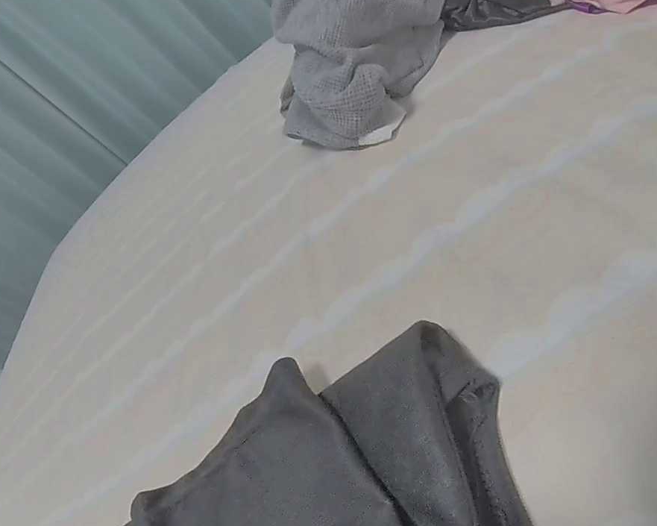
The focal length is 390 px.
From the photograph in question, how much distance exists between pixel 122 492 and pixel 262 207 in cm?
24.6

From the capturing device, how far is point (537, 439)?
0.357ft

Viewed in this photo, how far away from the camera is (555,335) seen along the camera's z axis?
0.423 ft

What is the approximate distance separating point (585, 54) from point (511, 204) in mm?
154

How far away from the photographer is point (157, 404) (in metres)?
0.251

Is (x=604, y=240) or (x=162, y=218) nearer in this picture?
(x=604, y=240)

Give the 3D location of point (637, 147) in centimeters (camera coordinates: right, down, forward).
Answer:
(14.7, -6.6, 16.0)

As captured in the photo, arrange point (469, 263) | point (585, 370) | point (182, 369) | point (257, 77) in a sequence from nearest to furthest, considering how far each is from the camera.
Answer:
point (585, 370) < point (469, 263) < point (182, 369) < point (257, 77)

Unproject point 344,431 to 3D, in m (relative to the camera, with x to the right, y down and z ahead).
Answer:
(0.007, 0.068, 0.147)

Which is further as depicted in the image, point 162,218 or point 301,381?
point 162,218

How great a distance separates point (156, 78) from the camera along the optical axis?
1319mm

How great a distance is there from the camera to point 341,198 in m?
0.268

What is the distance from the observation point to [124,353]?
0.335 m

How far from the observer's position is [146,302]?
0.370 m

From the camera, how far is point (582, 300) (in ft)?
0.430

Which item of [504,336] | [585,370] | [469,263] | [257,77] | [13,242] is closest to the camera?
[585,370]

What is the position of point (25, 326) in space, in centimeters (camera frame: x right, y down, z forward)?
(-82.9, 12.2, 89.8)

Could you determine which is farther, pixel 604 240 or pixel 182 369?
pixel 182 369

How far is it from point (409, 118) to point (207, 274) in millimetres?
199

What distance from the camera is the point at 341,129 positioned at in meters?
0.287

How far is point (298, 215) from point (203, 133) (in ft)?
1.576

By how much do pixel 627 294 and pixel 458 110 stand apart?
0.181 m

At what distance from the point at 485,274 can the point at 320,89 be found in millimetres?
192
